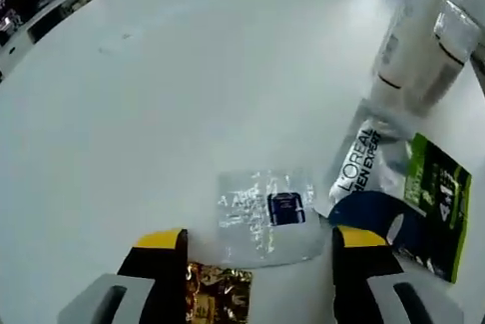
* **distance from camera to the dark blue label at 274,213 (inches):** 5.1
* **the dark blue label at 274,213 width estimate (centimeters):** 2.3
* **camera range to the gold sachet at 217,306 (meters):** 0.096
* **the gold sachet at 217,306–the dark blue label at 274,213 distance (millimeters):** 71
